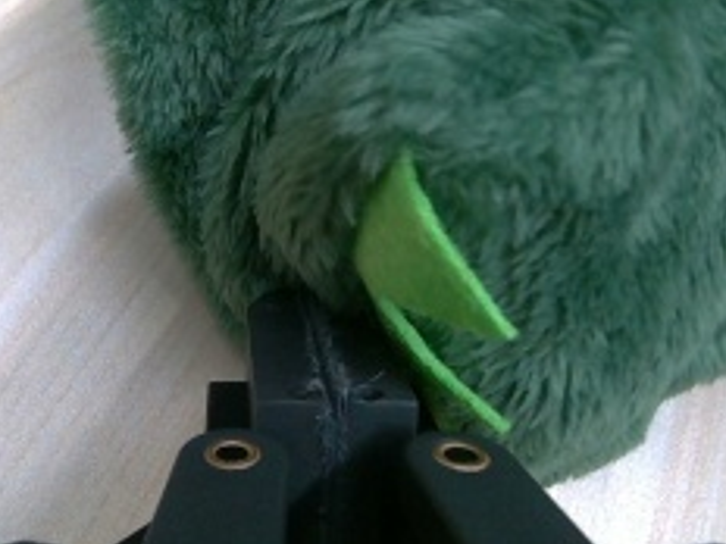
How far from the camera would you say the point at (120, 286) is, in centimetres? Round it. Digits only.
12
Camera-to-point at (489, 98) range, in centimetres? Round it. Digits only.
9
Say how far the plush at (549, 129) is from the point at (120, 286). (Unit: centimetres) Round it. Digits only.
8
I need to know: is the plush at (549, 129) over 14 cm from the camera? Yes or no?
No.
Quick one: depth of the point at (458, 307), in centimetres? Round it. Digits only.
8
